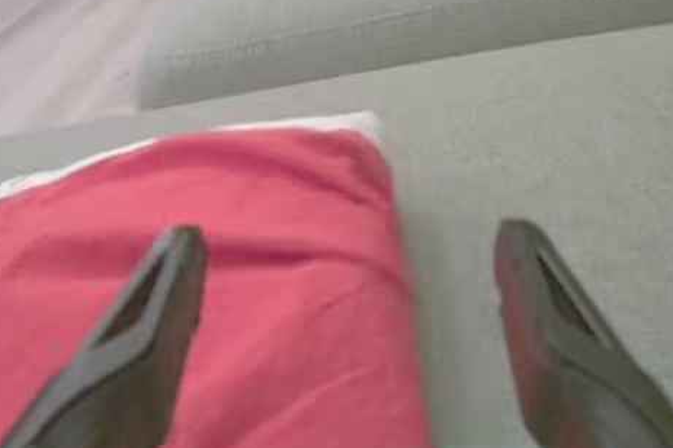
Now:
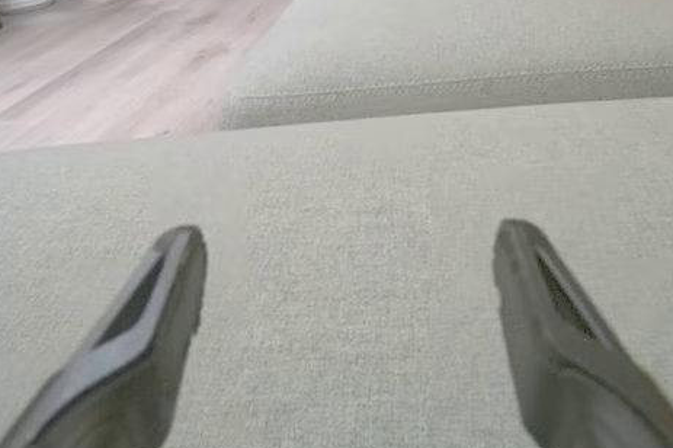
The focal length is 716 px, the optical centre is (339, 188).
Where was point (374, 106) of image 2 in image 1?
[310, 54]
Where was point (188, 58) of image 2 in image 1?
out of view
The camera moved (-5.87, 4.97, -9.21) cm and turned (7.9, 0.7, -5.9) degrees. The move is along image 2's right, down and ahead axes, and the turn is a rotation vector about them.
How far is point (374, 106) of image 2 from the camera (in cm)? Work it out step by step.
Same point in image 1: (310, 54)
Lens distortion: small
Without the rotation = (310, 54) rotated by (-7.9, -0.7, 5.9) degrees = (310, 151)
Parallax in x = 310 - 374 = -64 px
Pixels from centre = 310 - 339 = -29 px
Depth = (focal length * move right - pixels from centre * move ahead) / parallax = (716 * (-5.87) - (-29) * (-9.21)) / (-64) = (-4202.92 - 267.09) / (-64) = -4470.01 / (-64) = 69.8 cm
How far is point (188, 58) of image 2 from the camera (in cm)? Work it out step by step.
Same point in image 1: out of view, so can't triangulate
Depth: about 224.1 cm
